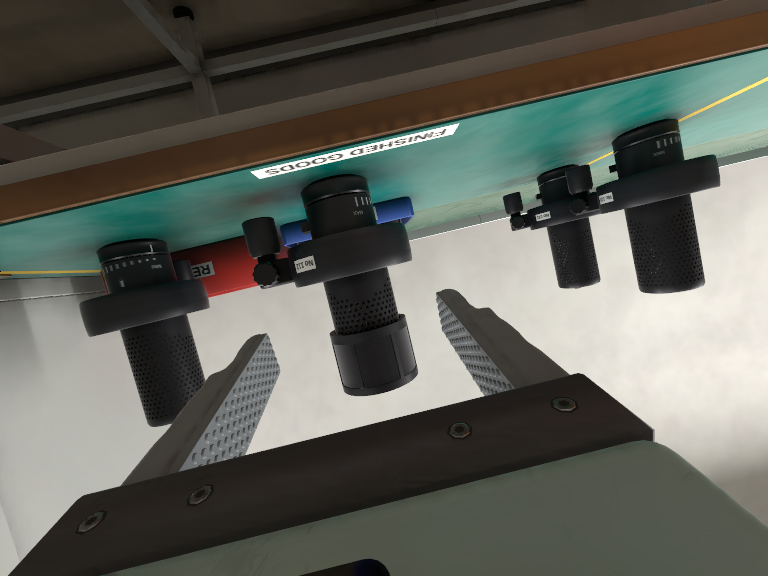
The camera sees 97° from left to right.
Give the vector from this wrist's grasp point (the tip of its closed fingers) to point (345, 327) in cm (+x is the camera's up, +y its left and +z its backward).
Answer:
(-0.6, 1.5, -7.6)

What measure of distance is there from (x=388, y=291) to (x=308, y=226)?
0.081m

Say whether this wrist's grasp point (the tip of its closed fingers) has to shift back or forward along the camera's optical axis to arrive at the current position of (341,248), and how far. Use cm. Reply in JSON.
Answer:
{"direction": "forward", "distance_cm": 4.5}

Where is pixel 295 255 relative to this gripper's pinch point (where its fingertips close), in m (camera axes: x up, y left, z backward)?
(0.047, 0.049, -0.061)

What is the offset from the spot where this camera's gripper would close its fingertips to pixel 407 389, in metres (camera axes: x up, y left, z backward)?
(-0.347, -0.100, -1.053)

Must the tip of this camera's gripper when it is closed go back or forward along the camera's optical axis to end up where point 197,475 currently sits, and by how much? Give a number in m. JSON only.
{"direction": "back", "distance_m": 0.114}

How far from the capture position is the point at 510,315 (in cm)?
123.2

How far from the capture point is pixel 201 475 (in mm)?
69

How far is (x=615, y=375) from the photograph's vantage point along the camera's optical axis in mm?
1261

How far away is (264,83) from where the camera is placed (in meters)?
1.152

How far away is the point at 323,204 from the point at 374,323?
9.6 cm

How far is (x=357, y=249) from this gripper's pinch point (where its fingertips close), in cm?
6.8

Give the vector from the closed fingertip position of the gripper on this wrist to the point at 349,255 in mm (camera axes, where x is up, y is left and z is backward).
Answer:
(46, 9, -46)

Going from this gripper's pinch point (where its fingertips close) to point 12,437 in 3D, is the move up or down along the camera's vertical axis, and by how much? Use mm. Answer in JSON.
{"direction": "down", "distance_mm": 111}

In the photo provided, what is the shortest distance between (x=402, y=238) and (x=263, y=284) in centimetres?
10.8

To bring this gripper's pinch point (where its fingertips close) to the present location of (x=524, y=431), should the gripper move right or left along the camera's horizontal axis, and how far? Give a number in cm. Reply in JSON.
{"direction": "right", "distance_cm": 4.0}

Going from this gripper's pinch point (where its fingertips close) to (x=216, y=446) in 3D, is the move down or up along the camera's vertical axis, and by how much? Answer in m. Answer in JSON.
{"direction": "down", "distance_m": 0.027}

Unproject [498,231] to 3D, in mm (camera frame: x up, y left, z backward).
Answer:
(202, -410, -1212)

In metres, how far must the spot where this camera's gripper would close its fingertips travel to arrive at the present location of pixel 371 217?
0.112

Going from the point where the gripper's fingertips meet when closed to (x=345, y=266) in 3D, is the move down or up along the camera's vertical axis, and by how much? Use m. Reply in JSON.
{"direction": "up", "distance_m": 0.039}
